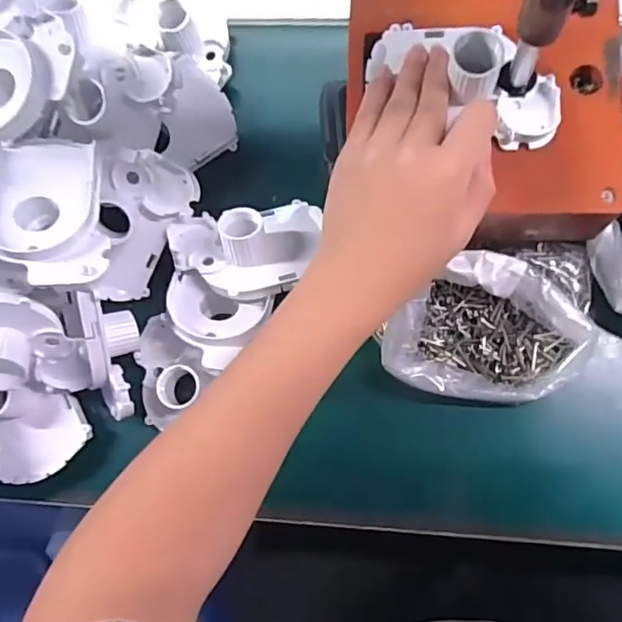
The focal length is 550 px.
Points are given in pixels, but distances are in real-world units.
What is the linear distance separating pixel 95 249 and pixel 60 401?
115 millimetres

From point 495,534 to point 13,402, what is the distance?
32.2 cm

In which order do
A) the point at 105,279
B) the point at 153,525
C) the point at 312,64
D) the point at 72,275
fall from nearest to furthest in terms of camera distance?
the point at 153,525 → the point at 72,275 → the point at 105,279 → the point at 312,64

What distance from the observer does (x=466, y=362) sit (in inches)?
13.69

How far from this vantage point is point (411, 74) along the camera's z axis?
1.026 feet

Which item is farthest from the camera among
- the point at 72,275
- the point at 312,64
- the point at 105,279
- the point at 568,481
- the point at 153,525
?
the point at 312,64

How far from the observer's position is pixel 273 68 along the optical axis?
42.6 cm

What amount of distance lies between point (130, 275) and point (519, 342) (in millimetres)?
256

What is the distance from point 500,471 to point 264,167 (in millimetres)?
262

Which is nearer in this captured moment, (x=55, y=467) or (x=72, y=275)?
(x=72, y=275)

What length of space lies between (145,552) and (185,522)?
2.4 centimetres

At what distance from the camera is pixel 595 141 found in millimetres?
300

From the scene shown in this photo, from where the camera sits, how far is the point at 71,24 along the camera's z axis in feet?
1.271

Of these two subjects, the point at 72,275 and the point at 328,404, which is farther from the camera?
the point at 328,404

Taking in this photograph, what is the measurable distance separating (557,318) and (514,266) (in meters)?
0.042

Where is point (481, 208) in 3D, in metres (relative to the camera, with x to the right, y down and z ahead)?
(0.090, -0.051, 0.290)

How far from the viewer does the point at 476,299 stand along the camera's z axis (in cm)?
35.4

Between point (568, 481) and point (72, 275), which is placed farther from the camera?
point (568, 481)

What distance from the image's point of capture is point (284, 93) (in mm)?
422

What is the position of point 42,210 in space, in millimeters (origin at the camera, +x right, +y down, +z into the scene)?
(-152, -55, 334)

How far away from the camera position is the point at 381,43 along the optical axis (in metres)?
0.327

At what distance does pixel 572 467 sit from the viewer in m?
0.338

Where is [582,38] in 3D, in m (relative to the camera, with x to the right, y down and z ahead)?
(0.151, -0.148, 0.315)
